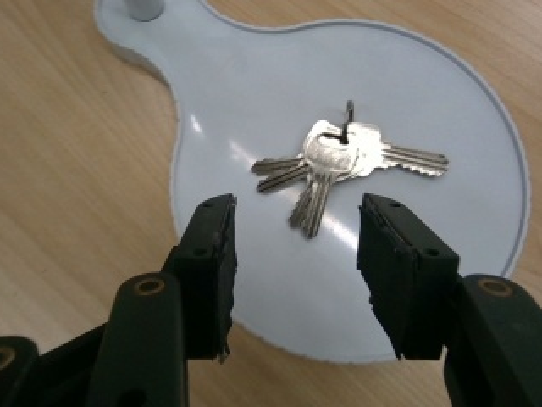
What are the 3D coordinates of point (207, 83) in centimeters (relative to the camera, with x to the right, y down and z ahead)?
(-3.3, -6.2, 19.1)

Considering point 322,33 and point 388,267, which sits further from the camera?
point 322,33

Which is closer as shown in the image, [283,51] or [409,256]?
[409,256]

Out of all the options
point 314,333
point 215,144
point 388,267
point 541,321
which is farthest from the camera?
point 215,144

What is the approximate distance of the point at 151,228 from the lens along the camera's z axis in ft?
0.62

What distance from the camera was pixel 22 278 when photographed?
0.19m

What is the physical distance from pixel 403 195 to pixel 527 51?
11.1 cm

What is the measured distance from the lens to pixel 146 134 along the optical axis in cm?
20.0

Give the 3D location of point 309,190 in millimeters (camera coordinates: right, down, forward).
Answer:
(18, -6, 174)

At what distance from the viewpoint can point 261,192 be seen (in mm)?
178

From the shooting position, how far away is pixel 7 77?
0.21 metres

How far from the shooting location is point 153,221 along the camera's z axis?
189 millimetres

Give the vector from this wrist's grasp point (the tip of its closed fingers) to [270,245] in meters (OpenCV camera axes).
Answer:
(-0.008, 0.011, 0.059)

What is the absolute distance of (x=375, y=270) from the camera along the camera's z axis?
9.3 centimetres

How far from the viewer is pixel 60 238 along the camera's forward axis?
19.0 centimetres

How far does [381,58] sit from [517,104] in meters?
0.07

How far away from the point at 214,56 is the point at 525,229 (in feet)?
0.57

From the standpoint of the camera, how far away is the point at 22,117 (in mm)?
206

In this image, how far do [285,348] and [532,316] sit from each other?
0.11 m

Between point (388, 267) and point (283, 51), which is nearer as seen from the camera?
point (388, 267)

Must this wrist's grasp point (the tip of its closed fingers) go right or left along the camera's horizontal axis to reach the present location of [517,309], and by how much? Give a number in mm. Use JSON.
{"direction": "right", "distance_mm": 35}

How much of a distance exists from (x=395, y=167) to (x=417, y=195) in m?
0.02

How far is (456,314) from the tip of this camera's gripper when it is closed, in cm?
5.2

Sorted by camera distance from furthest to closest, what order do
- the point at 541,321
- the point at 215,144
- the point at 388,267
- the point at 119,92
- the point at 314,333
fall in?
the point at 119,92
the point at 215,144
the point at 314,333
the point at 388,267
the point at 541,321

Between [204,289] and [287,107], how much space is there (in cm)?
13.2

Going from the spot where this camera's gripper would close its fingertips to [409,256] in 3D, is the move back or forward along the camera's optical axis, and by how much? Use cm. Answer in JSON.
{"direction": "back", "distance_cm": 3.7}

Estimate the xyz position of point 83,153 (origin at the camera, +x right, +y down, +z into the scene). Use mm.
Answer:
(-102, -27, 199)
